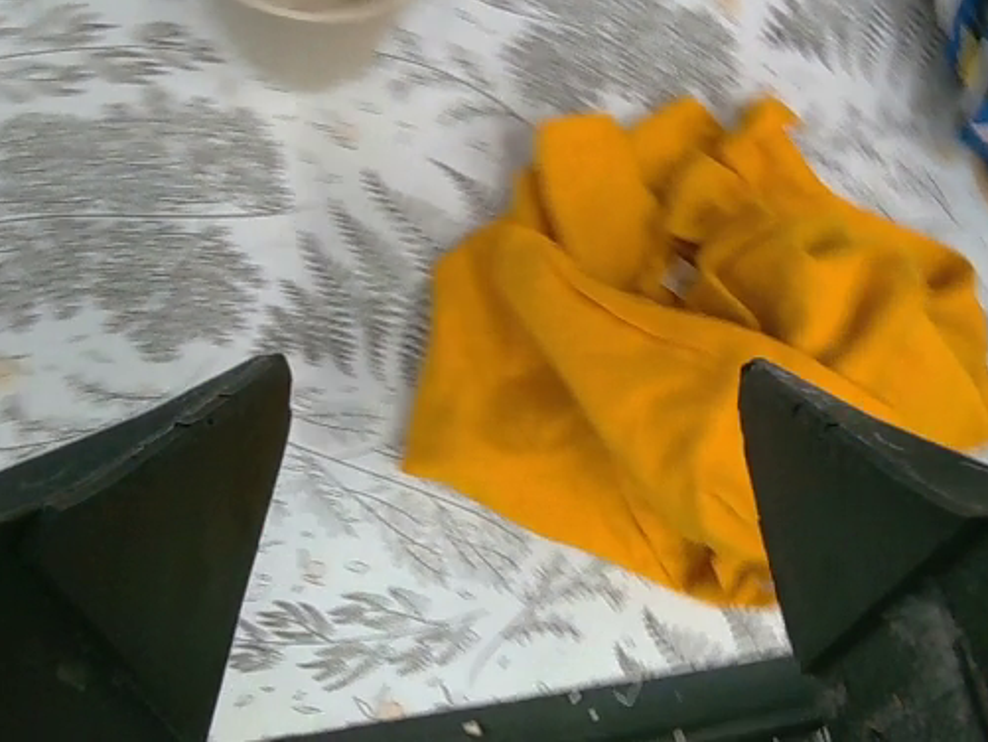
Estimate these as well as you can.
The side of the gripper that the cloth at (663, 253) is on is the right.
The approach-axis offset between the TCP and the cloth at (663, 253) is 13.0 centimeters.
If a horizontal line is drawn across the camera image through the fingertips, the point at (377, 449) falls below it.
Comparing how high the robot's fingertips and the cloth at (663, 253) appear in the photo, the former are lower.
